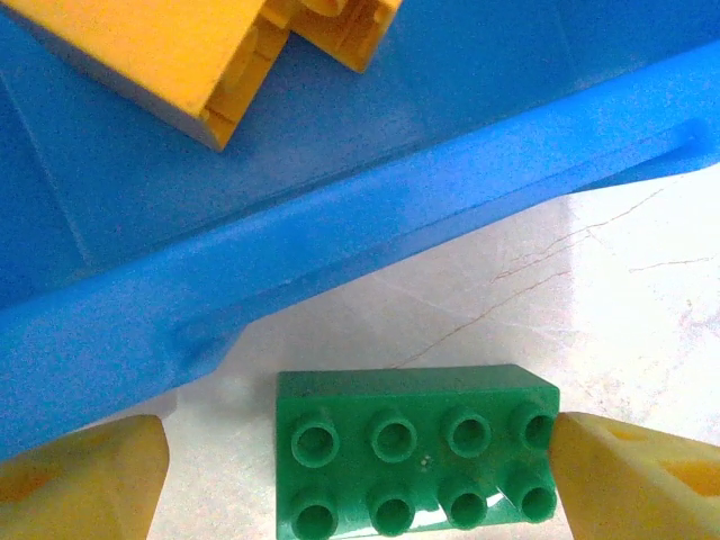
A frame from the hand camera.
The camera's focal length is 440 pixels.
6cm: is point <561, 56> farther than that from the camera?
Yes
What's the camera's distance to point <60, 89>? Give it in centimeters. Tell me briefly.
The camera is separated from point <60, 89> by 9.4cm.
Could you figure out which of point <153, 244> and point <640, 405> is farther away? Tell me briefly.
Ranking point <153, 244> and point <640, 405> by depth, the farther comes out as point <640, 405>.
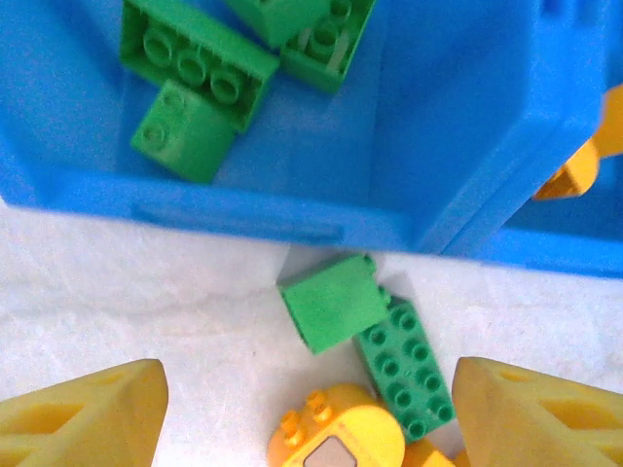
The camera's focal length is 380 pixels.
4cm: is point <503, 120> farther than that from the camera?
Yes
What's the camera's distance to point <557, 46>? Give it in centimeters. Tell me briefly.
The camera is separated from point <557, 46> by 9.5cm.
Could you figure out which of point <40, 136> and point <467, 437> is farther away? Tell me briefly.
Ranking point <40, 136> and point <467, 437> by depth, the farther comes out as point <40, 136>.
